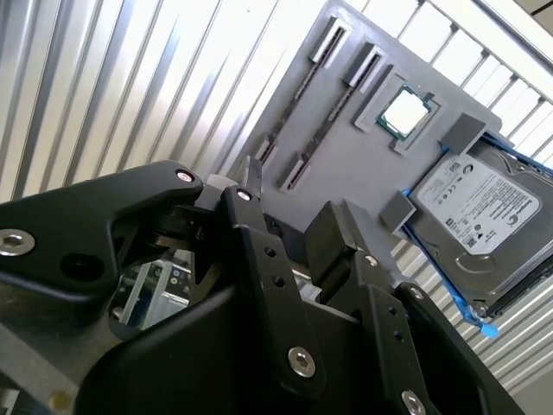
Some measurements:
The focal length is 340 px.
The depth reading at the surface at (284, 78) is 30 centimeters.
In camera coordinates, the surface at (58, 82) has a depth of 29 centimeters.
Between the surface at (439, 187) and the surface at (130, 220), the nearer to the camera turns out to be the surface at (130, 220).
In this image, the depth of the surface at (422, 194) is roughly 33 centimeters.
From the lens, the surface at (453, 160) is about 32 centimeters away.
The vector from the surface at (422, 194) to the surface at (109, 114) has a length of 30 centimeters.
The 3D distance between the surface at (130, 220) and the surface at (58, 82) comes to 28 centimeters.
